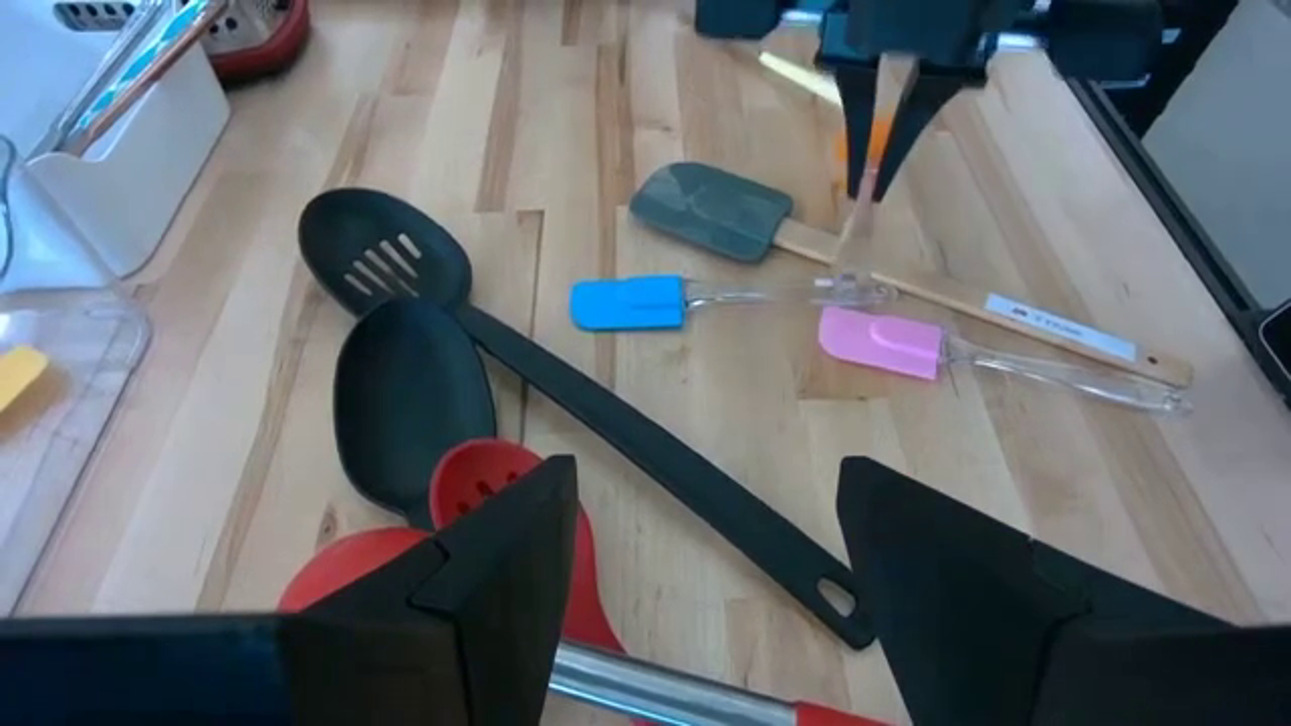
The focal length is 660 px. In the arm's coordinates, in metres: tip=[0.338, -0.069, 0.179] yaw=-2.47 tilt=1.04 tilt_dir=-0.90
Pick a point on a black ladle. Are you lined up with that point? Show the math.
Black ladle: pixel (392, 402)
Where the gripper would land if lowered vertically: (683, 692)
Error right in the picture ~ -0.129 m
Error up in the picture ~ 0.120 m
Picture right, in the arm's axes = (cos(yaw), sin(yaw)) = (cos(-2.47), sin(-2.47)) = (-0.783, -0.622)
Picture up, in the arm's axes = (-sin(yaw), cos(yaw)) = (0.622, -0.783)
Move = error right * picture right + error up * picture up = -0.129 * (-0.783, -0.622) + 0.120 * (0.622, -0.783) = (0.176, -0.014) m
Target = tip + move = (0.338, -0.069) + (0.176, -0.014) = (0.514, -0.083) m
Length of the move = sqrt(0.176**2 + (-0.014)**2) = 0.177 m
Lined up (within 0.02 m)? 0.177 >= 0.02, so no
